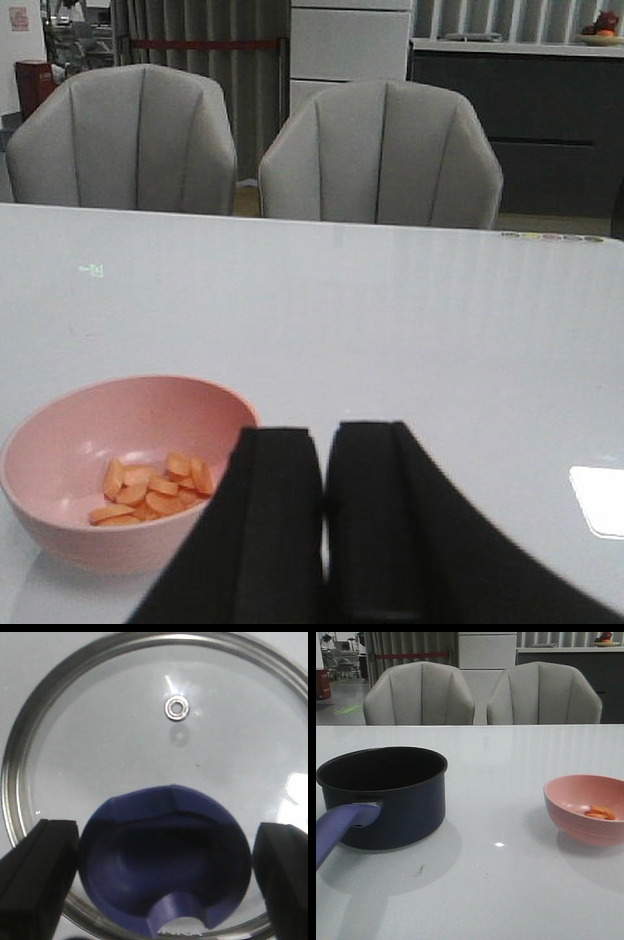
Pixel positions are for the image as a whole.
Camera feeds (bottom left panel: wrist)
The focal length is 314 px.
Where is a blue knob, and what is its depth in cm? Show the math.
Pixel: (166, 857)
Endpoints: (154, 788), (172, 919)
Apparent size = sqrt((172 - 154)^2 + (919 - 788)^2) = 132 px
Actual size ≈ 5.0 cm
Depth = focal length * actual size / apparent size = 314 * 5.0 / 132 = 11.9 cm
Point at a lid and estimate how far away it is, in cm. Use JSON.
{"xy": [179, 755], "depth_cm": 15.9}
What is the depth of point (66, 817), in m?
0.174
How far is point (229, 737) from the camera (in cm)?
15.5
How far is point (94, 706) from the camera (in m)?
0.156
